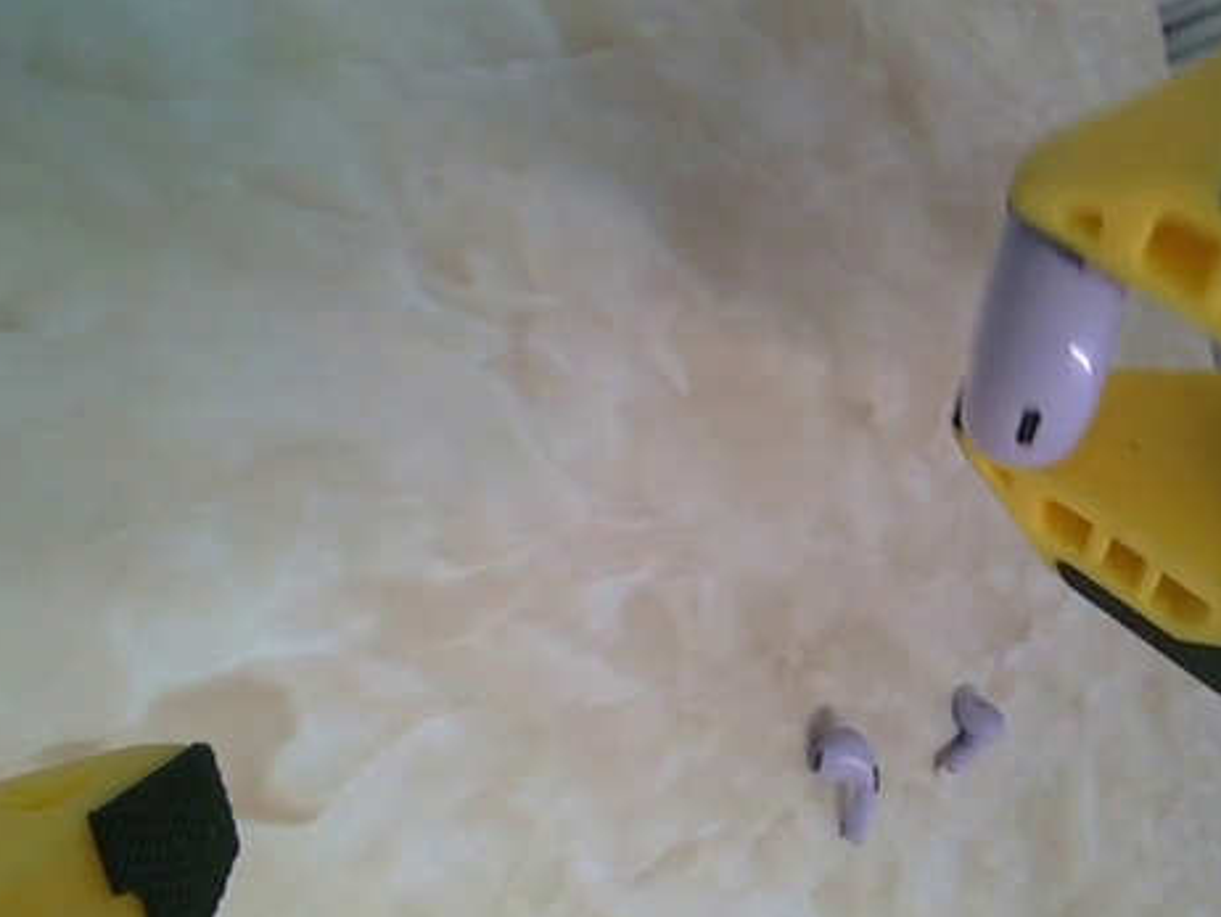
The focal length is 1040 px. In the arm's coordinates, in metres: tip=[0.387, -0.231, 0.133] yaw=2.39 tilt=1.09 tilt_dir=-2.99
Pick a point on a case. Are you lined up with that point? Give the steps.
Case: pixel (1039, 344)
Going straight down, the gripper lands at: (175, 781)
Offset right in the image ≈ 0.064 m
Offset up in the image ≈ 0.064 m
Image right, in the arm's axes = (cos(yaw), sin(yaw)) = (cos(2.39), sin(2.39)) = (-0.731, 0.683)
Image up, in the arm's axes = (-sin(yaw), cos(yaw)) = (-0.683, -0.731)
Move = offset right · image right + offset up · image up = 0.064 · (-0.731, 0.683) + 0.064 · (-0.683, -0.731) = (-0.090, -0.003) m
New position = tip + move = (0.387, -0.231) + (-0.090, -0.003) = (0.297, -0.234) m
Distance to move = √((-0.090)² + (-0.003)²) = 0.090 m
Lined up (within 0.02 m)? 0.090 ≥ 0.02, so no
